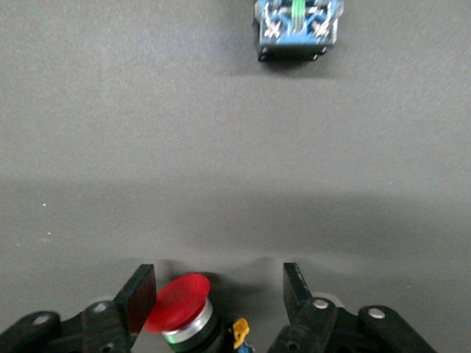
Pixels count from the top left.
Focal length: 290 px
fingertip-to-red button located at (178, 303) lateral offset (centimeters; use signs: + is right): -1.9
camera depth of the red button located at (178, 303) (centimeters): 14.2
